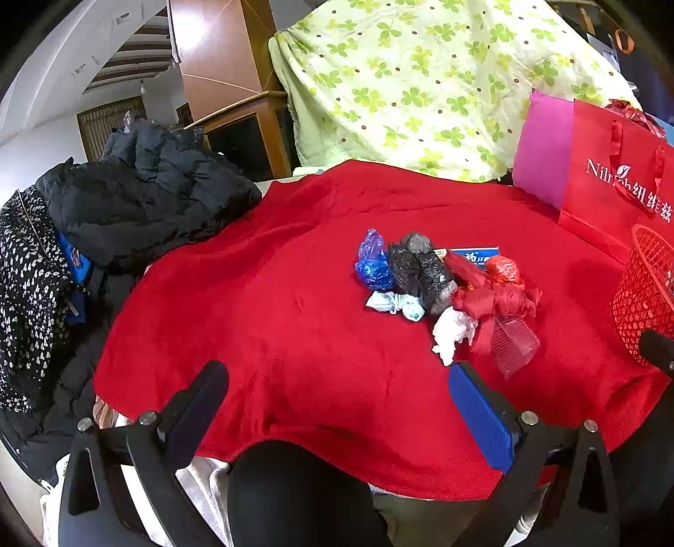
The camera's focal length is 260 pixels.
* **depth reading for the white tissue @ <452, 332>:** 0.29 meters
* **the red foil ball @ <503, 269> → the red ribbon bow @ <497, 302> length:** 0.08 meters
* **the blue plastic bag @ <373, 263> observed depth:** 0.40 meters
